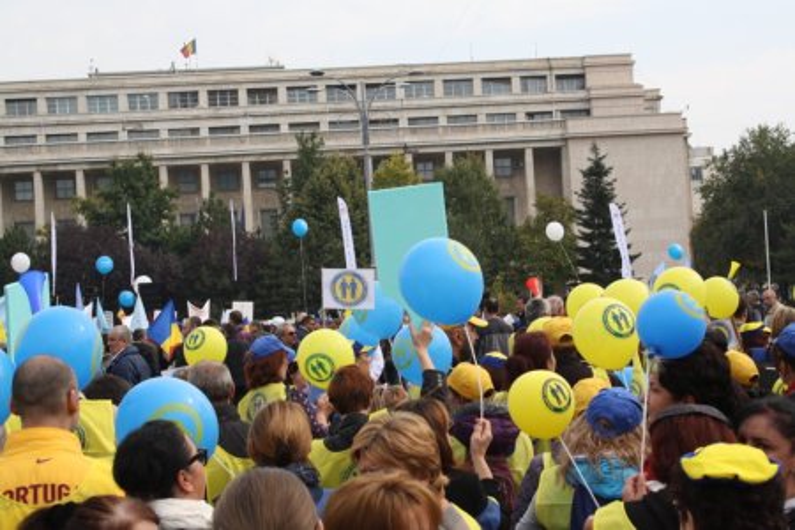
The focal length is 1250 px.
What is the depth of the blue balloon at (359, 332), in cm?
970.3
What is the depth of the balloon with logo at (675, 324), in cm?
537.9
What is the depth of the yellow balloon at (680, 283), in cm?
859.4
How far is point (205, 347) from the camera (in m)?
8.953
